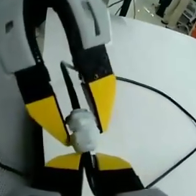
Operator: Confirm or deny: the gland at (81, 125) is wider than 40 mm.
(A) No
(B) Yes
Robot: A
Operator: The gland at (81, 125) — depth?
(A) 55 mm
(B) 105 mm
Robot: B
